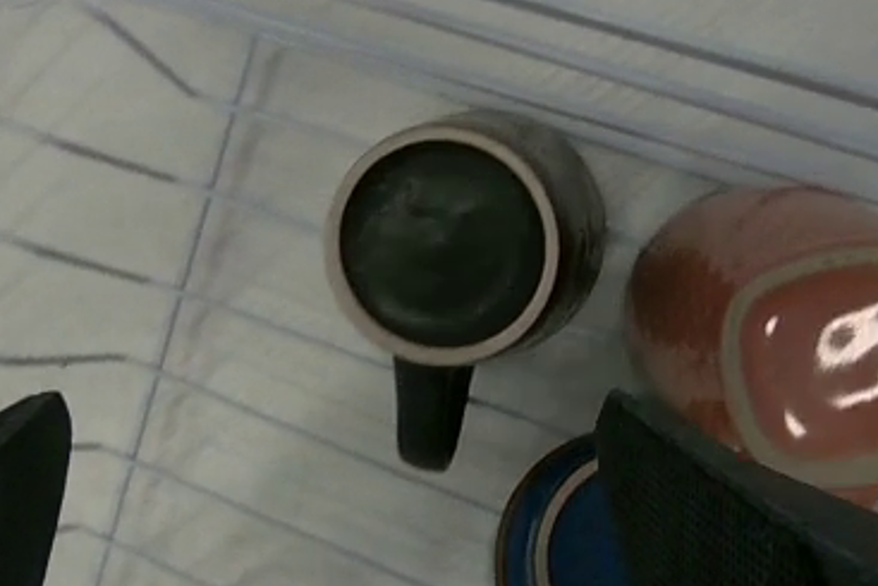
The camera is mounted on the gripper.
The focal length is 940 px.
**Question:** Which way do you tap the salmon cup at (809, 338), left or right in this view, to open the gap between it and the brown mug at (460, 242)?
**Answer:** right

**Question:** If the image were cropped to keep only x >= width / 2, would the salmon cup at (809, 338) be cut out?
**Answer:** no

